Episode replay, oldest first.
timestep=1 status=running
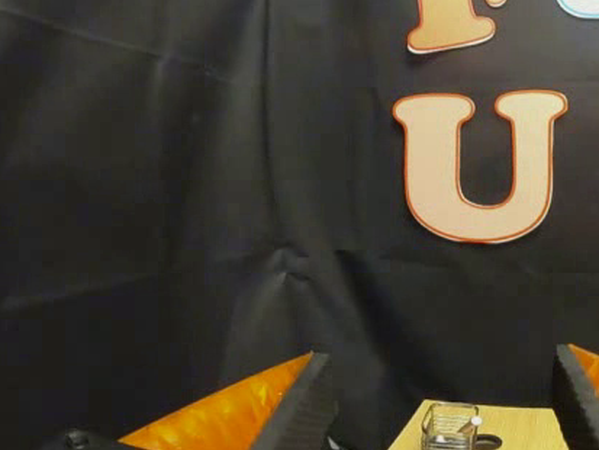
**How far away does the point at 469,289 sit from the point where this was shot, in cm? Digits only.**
82.4

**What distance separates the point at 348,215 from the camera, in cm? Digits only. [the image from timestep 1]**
93.7

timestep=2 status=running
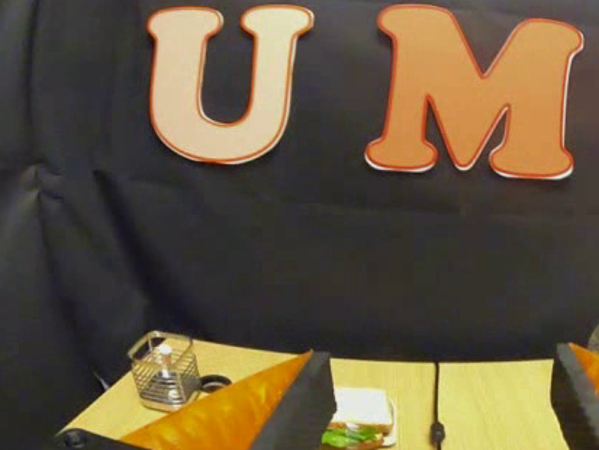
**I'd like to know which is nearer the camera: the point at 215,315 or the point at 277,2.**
point at 277,2

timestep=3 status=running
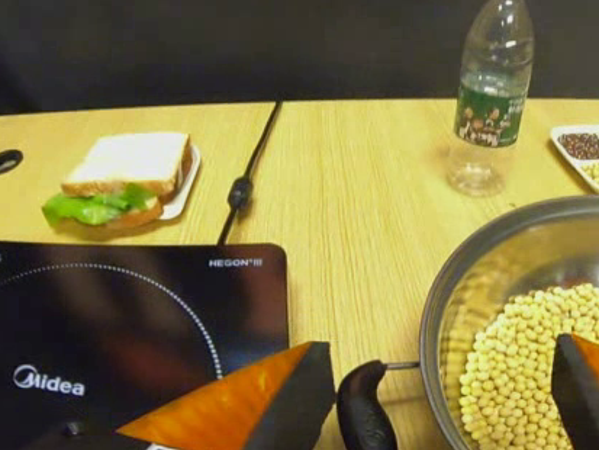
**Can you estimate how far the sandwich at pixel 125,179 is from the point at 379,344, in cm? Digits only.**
25.8

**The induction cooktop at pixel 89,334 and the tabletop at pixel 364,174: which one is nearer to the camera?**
induction cooktop

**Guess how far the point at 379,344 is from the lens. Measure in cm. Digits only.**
29.7

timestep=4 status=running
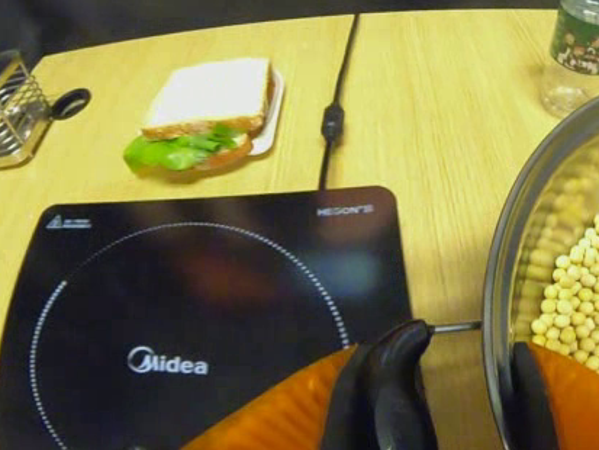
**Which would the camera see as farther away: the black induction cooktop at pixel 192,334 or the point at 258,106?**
point at 258,106

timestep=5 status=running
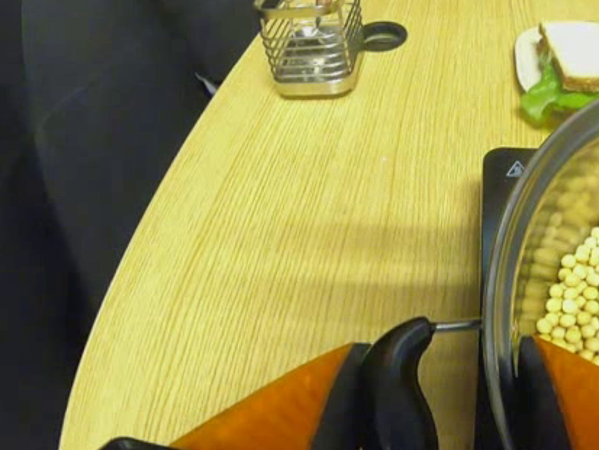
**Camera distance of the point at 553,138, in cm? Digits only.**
15.0

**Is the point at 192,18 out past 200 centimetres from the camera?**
no

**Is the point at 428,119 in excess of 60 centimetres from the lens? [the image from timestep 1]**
yes

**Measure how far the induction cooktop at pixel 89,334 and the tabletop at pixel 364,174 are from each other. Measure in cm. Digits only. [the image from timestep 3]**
31.8

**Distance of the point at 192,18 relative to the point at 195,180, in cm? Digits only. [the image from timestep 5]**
47.5

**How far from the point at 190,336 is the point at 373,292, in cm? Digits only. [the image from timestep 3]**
14.4

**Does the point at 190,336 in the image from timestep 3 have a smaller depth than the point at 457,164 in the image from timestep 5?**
yes

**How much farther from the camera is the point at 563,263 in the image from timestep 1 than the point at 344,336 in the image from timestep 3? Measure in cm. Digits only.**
41.4

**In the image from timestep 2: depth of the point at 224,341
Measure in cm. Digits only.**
92.1

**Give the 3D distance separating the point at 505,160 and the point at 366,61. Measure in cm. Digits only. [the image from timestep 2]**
30.6

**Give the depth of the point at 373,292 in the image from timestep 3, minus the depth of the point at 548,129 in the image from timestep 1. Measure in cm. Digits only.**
-37.1

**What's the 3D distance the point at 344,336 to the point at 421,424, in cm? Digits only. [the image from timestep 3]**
8.7

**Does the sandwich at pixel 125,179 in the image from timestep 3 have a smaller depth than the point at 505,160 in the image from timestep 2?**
yes

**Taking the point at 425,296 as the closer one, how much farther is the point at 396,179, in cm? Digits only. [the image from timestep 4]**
6.7

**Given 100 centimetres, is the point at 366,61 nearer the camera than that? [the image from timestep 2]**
yes

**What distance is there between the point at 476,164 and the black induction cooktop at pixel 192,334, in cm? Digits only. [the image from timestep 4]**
26.4

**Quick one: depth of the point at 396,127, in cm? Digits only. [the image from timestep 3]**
54.8

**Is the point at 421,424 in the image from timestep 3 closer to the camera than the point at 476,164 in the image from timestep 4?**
yes

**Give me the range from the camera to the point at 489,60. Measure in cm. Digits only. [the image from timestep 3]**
33.5

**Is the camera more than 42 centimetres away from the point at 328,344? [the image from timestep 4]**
no

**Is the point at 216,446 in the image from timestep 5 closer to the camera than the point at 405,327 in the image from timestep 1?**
yes

